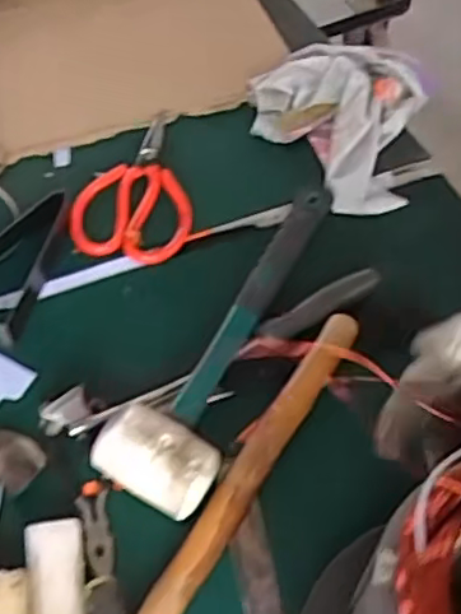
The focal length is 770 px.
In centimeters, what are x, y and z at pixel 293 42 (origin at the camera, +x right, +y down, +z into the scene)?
(6.6, -27.9, 79.8)

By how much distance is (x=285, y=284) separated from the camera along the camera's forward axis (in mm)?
571

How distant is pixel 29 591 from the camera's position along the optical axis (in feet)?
1.48

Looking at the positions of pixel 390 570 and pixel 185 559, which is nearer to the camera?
pixel 390 570

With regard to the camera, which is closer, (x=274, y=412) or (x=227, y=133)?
(x=274, y=412)

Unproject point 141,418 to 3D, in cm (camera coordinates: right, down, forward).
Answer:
(-5.5, 6.8, 48.2)

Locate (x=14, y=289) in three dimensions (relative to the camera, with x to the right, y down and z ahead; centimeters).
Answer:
(-16.6, -1.4, 58.6)

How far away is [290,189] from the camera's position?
0.64 metres

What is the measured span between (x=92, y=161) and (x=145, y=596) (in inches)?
14.52

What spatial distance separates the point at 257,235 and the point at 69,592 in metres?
0.30

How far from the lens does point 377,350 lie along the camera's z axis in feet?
1.86

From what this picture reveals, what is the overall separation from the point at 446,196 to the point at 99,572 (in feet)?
1.34

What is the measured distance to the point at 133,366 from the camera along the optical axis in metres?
0.59

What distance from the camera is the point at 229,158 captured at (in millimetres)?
654

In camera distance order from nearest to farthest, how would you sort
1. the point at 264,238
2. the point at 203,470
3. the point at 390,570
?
1. the point at 390,570
2. the point at 203,470
3. the point at 264,238

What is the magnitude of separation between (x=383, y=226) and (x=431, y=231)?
0.127 ft

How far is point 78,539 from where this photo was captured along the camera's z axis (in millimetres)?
472

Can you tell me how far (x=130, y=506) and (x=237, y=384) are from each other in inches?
4.41

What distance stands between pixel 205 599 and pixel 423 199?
362mm

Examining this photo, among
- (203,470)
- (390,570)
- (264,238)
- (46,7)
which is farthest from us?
(46,7)

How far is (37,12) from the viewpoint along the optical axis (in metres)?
0.78

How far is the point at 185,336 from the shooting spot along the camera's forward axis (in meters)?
0.60

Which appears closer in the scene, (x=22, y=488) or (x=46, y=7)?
(x=22, y=488)
